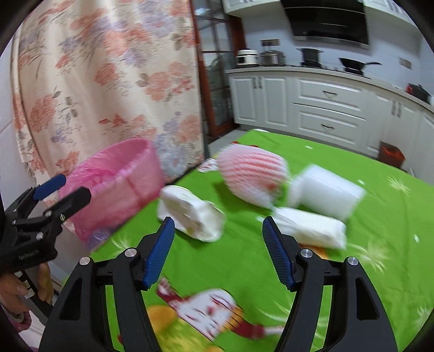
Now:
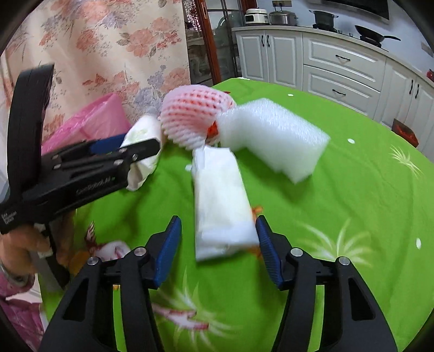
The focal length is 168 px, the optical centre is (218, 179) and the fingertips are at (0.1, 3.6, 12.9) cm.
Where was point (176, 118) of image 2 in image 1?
[244, 178]
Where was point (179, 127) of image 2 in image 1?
[248, 186]
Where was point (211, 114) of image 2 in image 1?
[275, 176]
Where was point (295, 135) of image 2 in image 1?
[348, 194]
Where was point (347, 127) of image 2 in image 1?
[355, 171]
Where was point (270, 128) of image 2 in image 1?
[329, 190]
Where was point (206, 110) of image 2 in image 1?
[271, 172]
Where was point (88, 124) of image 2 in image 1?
[134, 173]
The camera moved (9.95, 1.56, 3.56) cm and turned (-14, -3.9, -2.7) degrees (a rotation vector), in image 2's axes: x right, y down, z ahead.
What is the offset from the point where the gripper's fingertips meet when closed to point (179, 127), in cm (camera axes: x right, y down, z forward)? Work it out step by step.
Same point in image 1: (248, 186)
Lens distortion: small
With the camera's turn undone = (248, 186) rotated by (14, 3.9, 2.7) degrees = (261, 146)
Shift in x = 261 − 179 = 82 px
Pixels from centre = 261 − 218 = 43 px
Depth = (focal length × move right − pixels from centre × move ahead) / shift = (168 × 9.95 − 43 × 3.56) / 82 = (1671.6 − 153.08) / 82 = 1518.52 / 82 = 18.5 cm
Right of the camera ≈ -4.5 cm
Down from the camera ≈ -6.0 cm
From the fingertips = (right, down, depth) − fingertips = (-4.5, -6.0, 18.5) − (0.1, 3.6, 12.9) = (-4.6, -9.6, 5.6) cm
Between the fingers? no
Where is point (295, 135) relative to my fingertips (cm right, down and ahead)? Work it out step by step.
Same point in image 1: (348, 194)
Lens distortion: too large to triangulate
Depth by eye ≈ 11.5 cm
Right of the camera ≈ 5.9 cm
Down from the camera ≈ -3.3 cm
From the fingertips = (right, down, depth) − fingertips = (5.9, -3.3, 11.5) − (0.1, 3.6, 12.9) = (5.8, -6.9, -1.4) cm
Between the fingers? no
